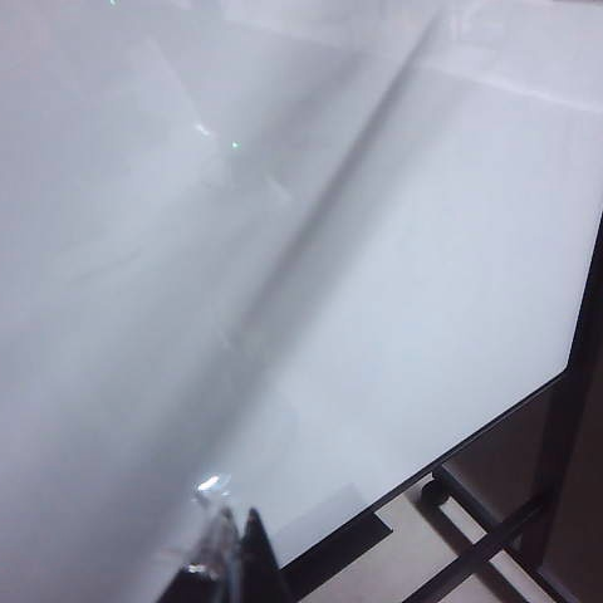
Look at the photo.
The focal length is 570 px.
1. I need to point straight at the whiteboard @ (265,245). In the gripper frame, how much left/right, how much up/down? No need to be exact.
left: 1 centimetre, down: 7 centimetres
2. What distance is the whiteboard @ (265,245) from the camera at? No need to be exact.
roughly 37 centimetres
